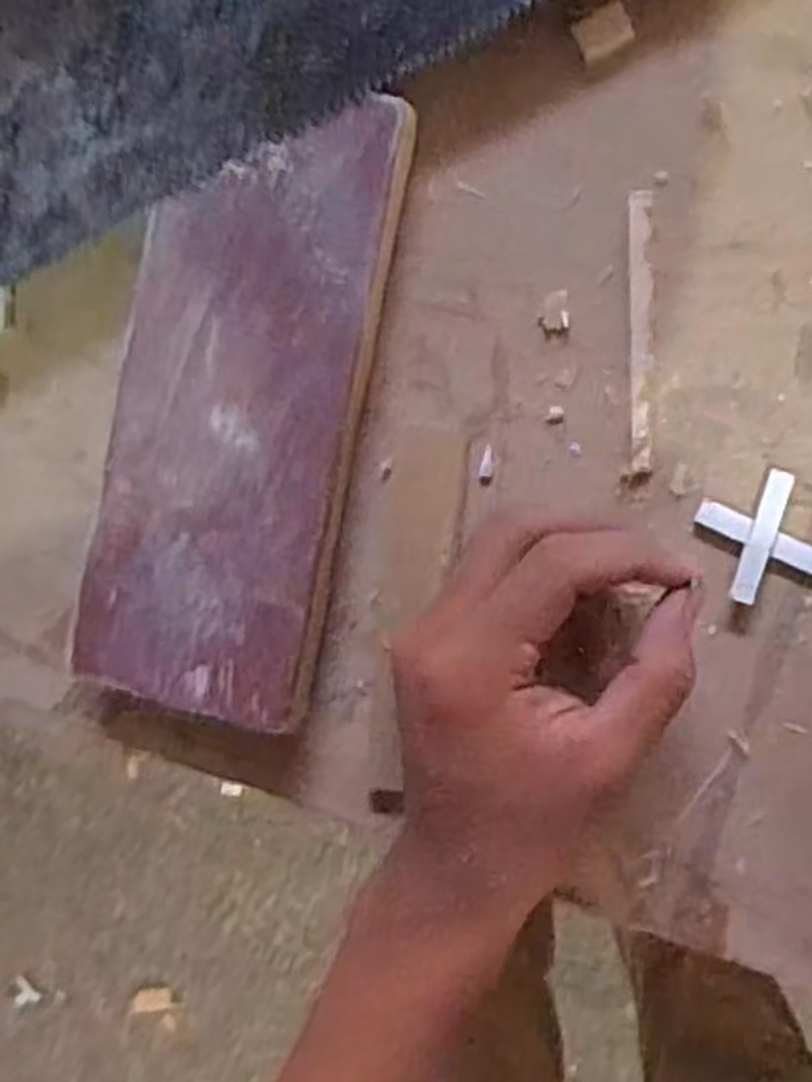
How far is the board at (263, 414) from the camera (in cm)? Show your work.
Edge pixels: (364, 100), (247, 733)
Physical size ≈ 23.0 cm
Size in the image = √((364 - 247)² + (733 - 100)²) = 644 px
Focal length ≈ 970 px
Distance from the camera = focal length · physical size / size in the image = 970 · 23.0 / 644 = 34.6 cm
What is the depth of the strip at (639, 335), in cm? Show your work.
Edge pixels: (641, 188), (639, 479)
Physical size ≈ 10.2 cm
Size in the image = √((641 - 639)² + (479 - 188)²) = 291 px
Distance from the camera = focal length · physical size / size in the image = 970 · 10.2 / 291 = 34.0 cm
